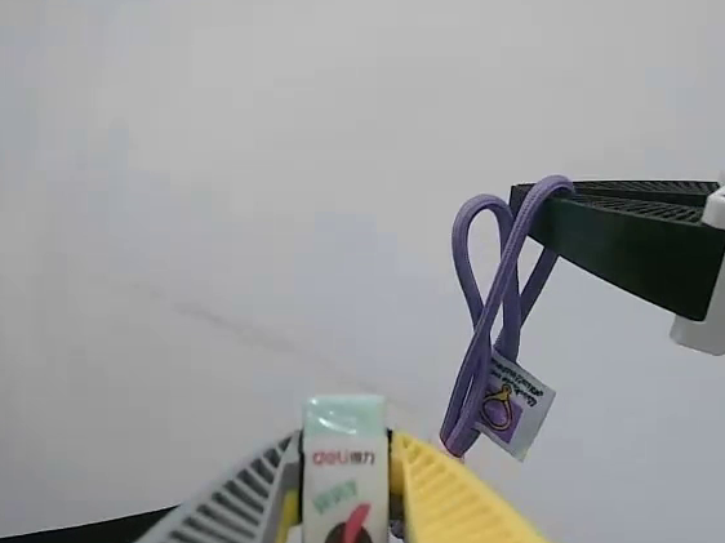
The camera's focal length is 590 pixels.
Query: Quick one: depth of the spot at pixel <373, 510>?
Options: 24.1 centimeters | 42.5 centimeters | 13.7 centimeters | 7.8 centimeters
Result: 13.7 centimeters
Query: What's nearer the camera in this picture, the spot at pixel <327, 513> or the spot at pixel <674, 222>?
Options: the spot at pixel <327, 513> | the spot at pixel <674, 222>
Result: the spot at pixel <327, 513>
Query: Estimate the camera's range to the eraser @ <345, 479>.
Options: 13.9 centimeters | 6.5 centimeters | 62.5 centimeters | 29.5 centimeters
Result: 13.9 centimeters
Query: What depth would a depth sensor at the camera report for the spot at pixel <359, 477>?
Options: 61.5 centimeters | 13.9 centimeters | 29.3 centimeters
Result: 13.9 centimeters
